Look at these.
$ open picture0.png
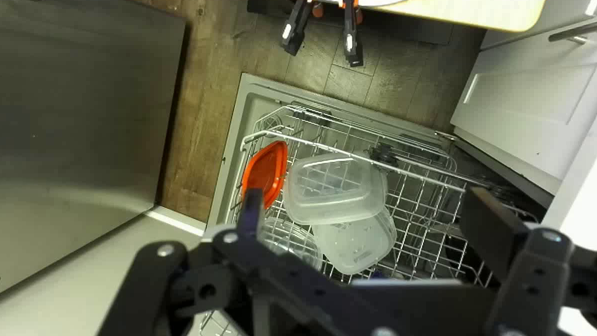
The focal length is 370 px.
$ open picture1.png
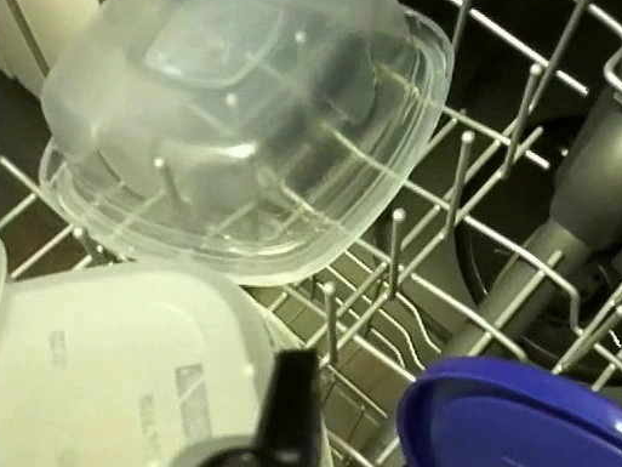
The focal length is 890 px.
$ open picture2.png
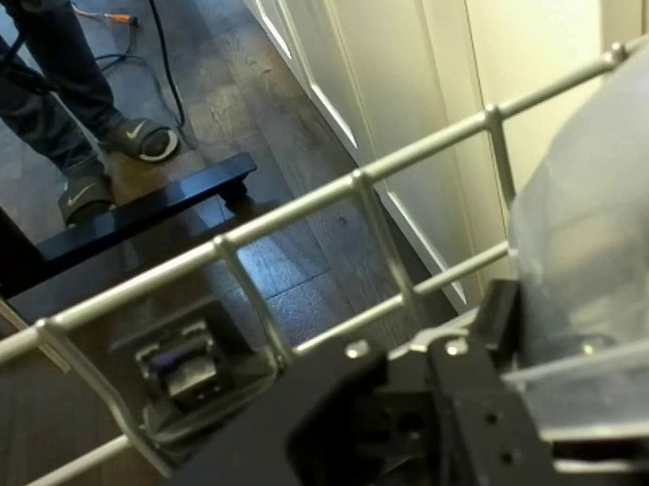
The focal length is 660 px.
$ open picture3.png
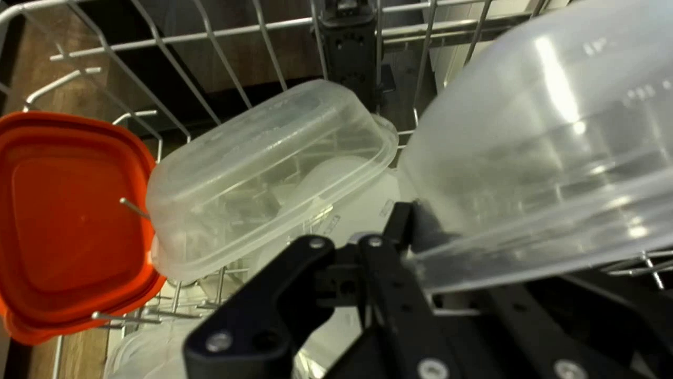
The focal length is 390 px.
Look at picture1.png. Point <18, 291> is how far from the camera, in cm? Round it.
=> I'd say 32 cm.
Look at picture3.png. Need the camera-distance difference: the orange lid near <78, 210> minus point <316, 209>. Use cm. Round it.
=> I'd say 4 cm.
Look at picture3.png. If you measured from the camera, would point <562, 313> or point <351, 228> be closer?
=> Point <562, 313> is closest.
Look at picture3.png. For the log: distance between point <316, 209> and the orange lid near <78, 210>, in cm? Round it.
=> Straight line: 20 cm.
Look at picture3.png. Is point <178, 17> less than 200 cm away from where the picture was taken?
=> yes
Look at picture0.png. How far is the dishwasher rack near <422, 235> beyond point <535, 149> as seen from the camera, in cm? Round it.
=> About 26 cm.
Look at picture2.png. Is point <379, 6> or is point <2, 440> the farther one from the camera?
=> It would be point <2, 440>.
